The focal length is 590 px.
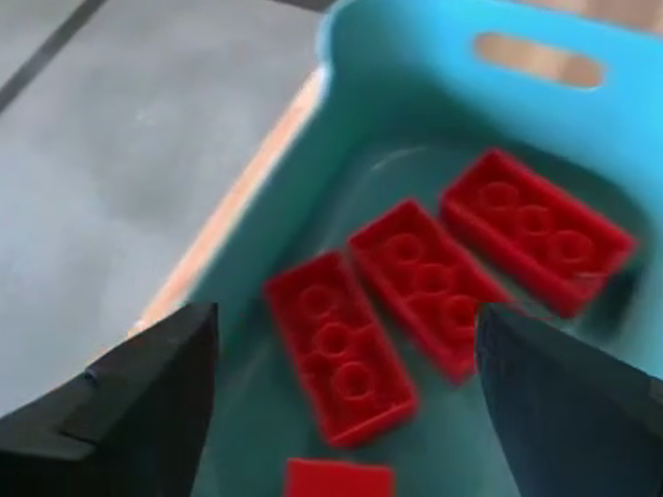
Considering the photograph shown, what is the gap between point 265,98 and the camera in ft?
4.538

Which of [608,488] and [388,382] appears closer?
[608,488]

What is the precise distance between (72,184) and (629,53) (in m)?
1.338

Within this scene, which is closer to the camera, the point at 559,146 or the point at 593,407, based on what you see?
the point at 593,407

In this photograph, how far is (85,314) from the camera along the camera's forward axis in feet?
3.823

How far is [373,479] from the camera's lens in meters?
0.173

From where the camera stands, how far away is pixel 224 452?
211 mm

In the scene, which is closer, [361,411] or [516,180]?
[361,411]

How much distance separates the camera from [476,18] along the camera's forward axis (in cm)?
20.6

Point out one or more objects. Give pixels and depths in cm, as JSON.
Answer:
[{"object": "small red block", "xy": [337, 496], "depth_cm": 17.3}]

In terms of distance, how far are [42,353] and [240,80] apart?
0.772m

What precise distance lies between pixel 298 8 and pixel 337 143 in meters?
1.421

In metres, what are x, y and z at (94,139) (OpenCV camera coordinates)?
(-0.576, -0.265, 1.382)

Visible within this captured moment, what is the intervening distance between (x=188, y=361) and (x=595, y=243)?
0.173 meters

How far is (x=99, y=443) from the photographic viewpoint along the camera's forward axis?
0.058 meters

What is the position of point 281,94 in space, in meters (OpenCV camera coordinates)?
(-0.120, -0.370, 1.385)

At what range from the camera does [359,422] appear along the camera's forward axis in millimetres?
199

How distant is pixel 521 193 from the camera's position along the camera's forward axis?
229mm
